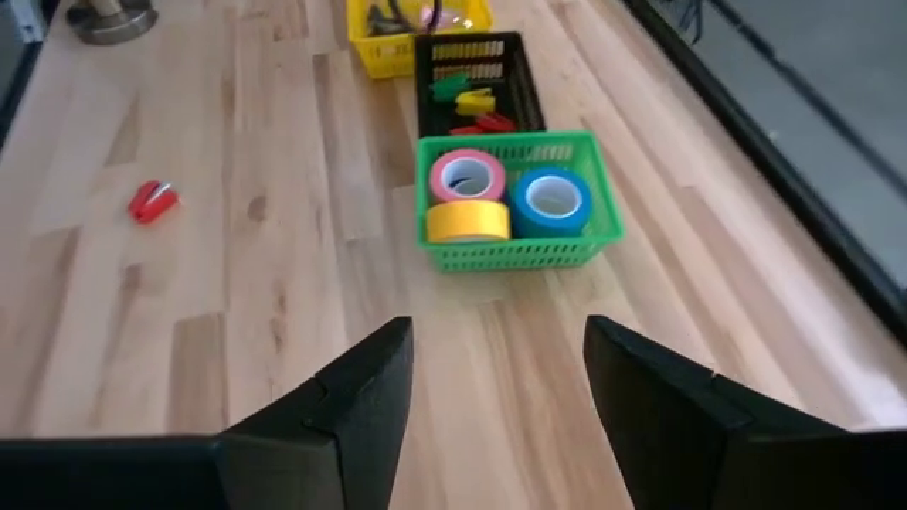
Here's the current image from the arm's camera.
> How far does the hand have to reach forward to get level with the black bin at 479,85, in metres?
0.440 metres
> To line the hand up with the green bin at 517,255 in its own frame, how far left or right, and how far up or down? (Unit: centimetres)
right: 3.3 centimetres and down: 6.9 centimetres
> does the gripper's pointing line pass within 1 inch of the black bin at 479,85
no
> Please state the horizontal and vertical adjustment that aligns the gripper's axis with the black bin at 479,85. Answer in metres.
right: 0.009 metres and up: 0.055 metres
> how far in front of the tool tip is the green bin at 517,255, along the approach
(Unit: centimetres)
23.9 centimetres
